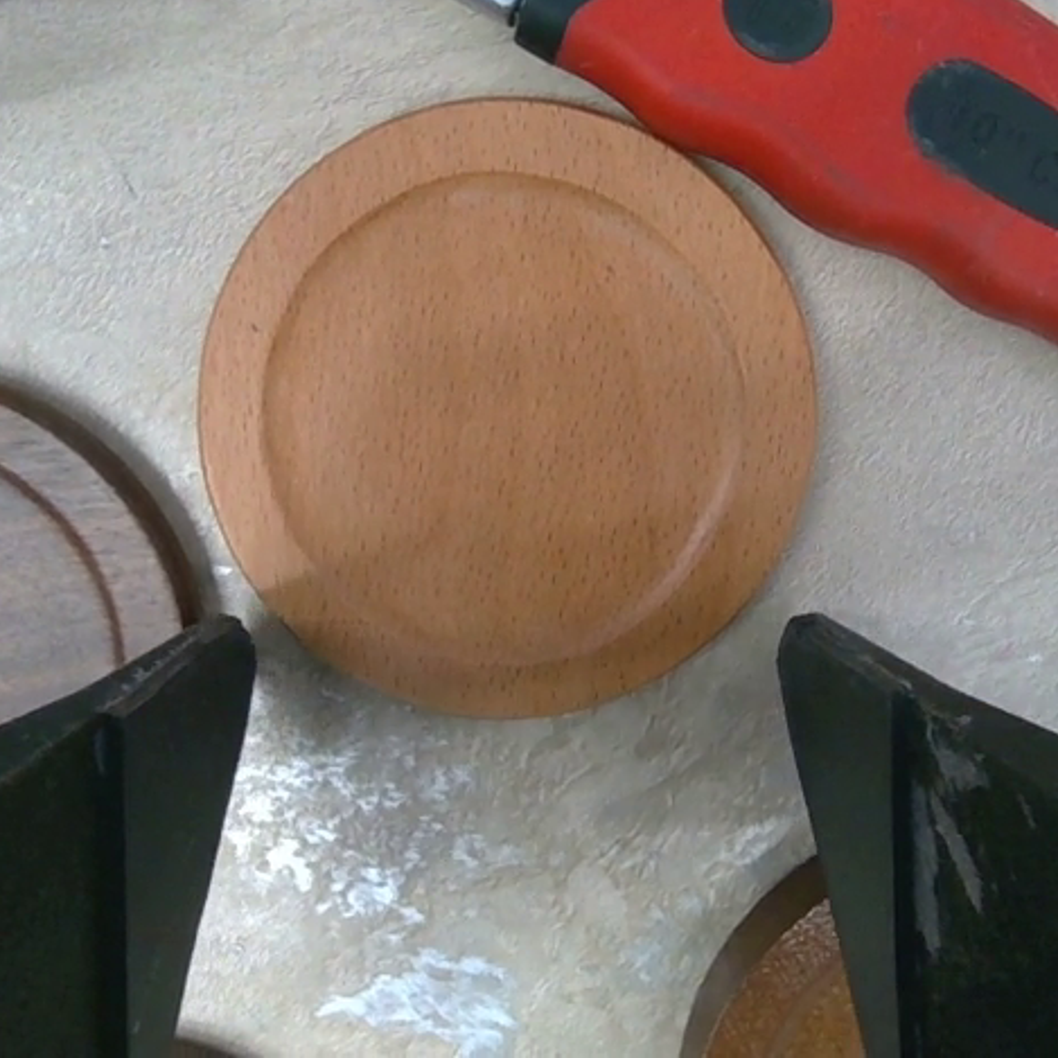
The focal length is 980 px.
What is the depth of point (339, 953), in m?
0.165
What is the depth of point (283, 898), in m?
0.163
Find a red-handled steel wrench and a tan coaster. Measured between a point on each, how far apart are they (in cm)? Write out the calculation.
Red-handled steel wrench: pixel (935, 127), depth ≈ 12.6 cm
Tan coaster: pixel (510, 413), depth ≈ 14.2 cm
Gap in the image plane ≈ 6.5 cm
Depth gap = 14.2 − 12.6 = 1.6 cm
Total distance = √(gap in the image plane² + depth gap²) = √(6.5² + 1.6²) = 6.7 cm
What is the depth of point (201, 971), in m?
0.166
